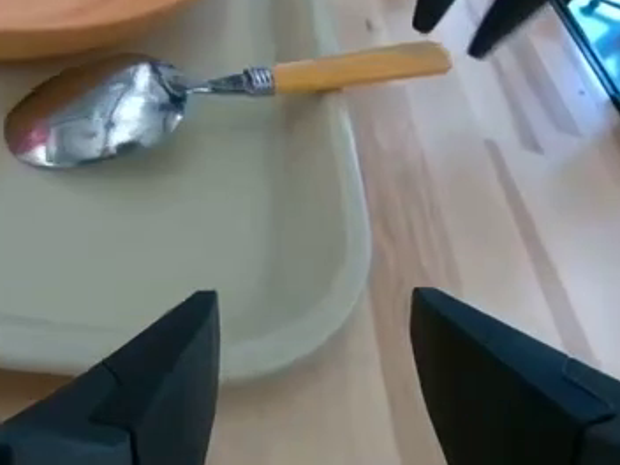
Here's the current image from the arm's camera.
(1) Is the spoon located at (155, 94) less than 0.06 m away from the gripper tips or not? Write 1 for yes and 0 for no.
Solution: 0
